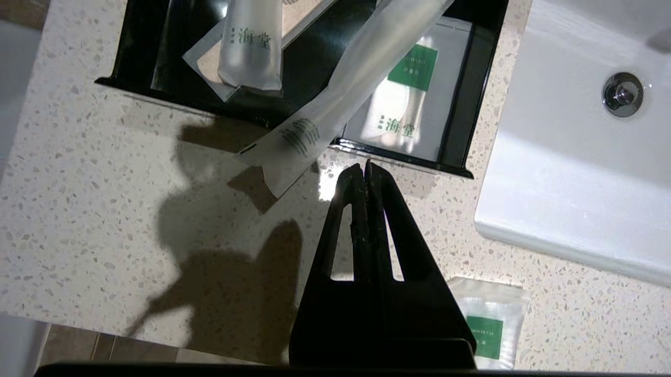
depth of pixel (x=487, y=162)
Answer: I'd say 261 millimeters.
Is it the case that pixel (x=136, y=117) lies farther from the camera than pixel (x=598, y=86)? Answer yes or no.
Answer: no
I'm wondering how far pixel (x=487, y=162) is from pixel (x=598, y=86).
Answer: Looks like 292 millimeters.
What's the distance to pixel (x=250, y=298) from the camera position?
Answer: The camera is 239 millimeters from pixel (x=250, y=298).
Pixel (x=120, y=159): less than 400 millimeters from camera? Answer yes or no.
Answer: yes
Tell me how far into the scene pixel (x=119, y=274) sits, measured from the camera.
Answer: 229 millimeters from the camera.
